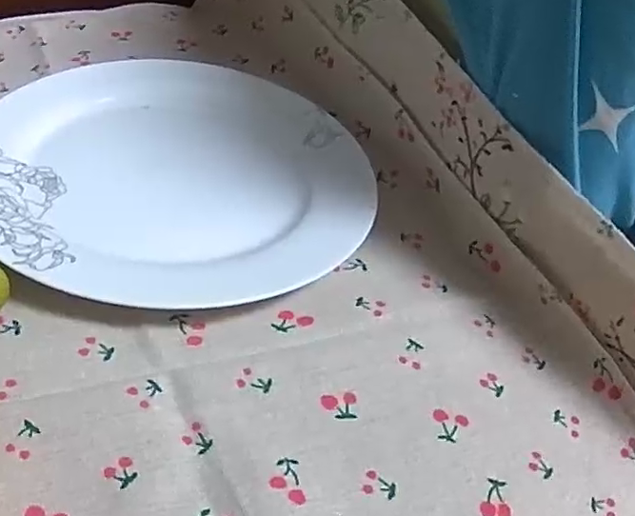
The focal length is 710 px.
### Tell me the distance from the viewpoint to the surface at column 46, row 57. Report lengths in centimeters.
Roughly 41.9 centimeters.

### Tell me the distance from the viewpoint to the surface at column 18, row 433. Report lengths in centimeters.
Roughly 22.2 centimeters.

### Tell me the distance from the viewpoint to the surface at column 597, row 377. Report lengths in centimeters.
Roughly 29.3 centimeters.

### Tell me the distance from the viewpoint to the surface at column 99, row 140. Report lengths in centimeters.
Roughly 35.7 centimeters.

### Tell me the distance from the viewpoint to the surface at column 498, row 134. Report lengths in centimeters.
Roughly 30.2 centimeters.

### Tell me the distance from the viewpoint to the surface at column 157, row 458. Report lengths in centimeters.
Roughly 22.7 centimeters.

